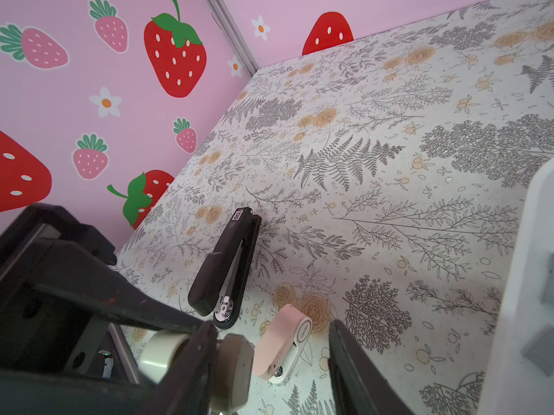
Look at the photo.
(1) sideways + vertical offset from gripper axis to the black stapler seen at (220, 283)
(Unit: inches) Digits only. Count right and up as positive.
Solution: (-2.4, -4.7)
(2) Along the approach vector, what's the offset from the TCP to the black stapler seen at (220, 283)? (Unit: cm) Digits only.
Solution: 14.8
